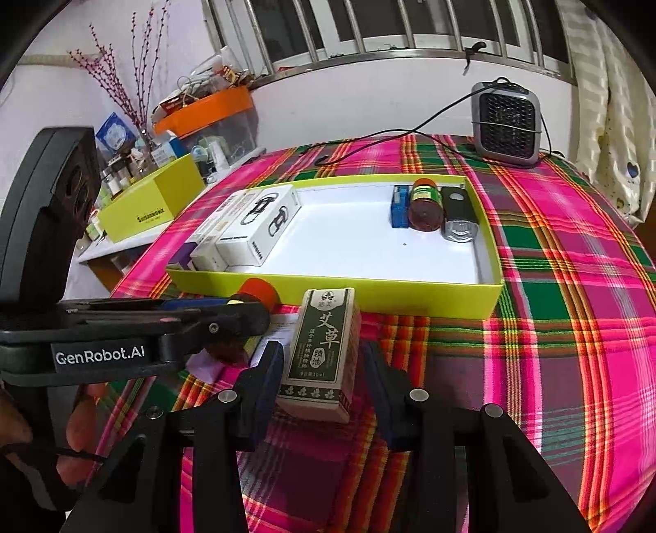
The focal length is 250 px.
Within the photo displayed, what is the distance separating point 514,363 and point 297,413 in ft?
0.42

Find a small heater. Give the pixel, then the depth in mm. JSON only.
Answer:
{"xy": [509, 123], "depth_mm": 254}

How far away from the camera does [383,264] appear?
19.6 centimetres

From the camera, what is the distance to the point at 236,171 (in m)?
0.54

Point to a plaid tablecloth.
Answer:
[574,328]

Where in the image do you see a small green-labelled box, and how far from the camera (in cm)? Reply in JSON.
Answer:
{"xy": [322, 349], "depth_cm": 11.6}

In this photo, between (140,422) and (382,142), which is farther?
(382,142)

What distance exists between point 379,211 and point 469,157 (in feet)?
0.78

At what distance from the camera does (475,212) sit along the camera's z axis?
187 mm

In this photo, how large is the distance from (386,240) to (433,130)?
597 millimetres

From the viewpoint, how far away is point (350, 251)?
0.713ft

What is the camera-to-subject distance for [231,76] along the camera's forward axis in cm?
49.6

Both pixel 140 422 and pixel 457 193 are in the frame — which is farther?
pixel 457 193

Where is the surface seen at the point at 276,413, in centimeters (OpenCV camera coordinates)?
(-2.9, 7.8, 13.2)

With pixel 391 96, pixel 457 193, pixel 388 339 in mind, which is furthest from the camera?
pixel 391 96

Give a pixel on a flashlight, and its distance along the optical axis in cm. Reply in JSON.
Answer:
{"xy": [457, 217], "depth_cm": 18.3}

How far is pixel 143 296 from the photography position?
0.850 feet

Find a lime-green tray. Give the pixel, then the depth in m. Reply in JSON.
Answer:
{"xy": [369, 293], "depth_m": 0.158}

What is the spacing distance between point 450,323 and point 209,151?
70.1cm

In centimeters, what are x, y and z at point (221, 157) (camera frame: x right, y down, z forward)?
(-28.5, -33.7, 58.5)

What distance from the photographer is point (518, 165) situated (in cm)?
29.1

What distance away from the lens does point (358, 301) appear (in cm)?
16.6
